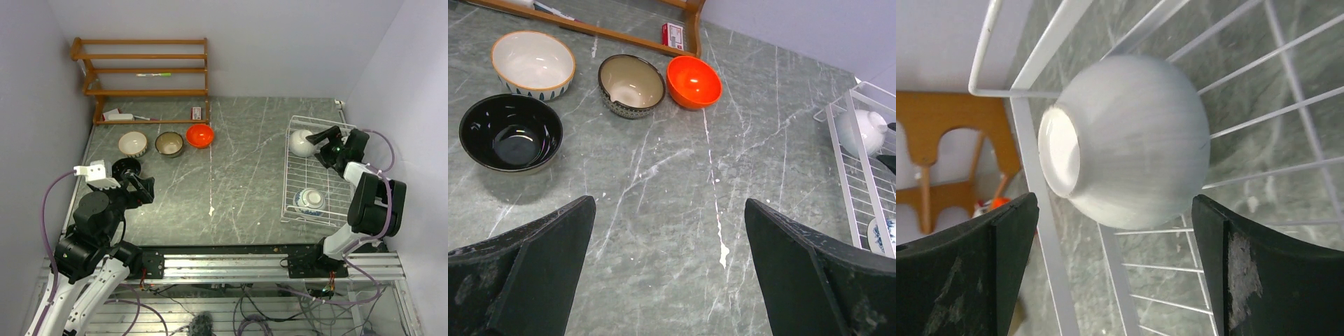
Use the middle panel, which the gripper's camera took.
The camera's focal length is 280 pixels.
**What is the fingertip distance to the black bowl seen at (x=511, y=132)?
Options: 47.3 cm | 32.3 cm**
32.3 cm

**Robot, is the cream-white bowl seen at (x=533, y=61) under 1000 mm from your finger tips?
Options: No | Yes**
Yes

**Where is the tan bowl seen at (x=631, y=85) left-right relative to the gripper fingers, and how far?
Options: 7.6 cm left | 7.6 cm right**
7.6 cm left

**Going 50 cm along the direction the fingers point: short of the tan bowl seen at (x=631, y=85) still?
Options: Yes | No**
No

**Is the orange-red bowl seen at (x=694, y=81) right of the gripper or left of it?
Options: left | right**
right

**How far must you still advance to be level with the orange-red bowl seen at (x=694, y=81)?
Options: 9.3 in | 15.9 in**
15.9 in

